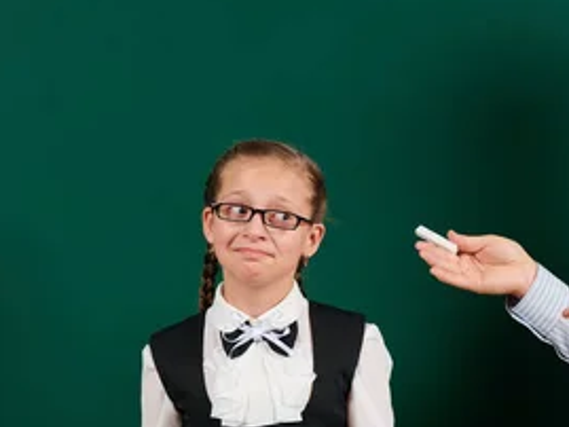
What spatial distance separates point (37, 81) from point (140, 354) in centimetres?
64

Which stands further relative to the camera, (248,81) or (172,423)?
(248,81)

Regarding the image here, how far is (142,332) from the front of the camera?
239 centimetres

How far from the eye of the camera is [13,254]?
2.43 m

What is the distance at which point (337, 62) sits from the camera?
7.77 ft

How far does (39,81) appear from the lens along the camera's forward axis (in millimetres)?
2443

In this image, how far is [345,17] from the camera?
7.79 feet

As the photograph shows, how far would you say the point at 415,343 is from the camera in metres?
2.32

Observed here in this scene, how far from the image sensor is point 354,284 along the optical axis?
2.34 m

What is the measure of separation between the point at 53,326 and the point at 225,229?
876 mm

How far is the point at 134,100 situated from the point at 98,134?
4.2 inches

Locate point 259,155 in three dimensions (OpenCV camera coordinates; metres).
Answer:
(-0.04, -0.09, 1.71)

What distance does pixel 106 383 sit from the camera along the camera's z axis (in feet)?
7.83

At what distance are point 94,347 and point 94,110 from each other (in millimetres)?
517

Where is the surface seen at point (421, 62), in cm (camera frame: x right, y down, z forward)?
(30, -33, 235)

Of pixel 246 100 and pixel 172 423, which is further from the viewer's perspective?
pixel 246 100

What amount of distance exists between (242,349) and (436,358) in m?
0.76

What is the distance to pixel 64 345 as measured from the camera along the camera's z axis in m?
2.40

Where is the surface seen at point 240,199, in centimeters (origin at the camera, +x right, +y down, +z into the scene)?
(-7, -2, 167)

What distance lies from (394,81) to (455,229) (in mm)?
350

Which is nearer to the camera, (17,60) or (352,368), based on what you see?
(352,368)
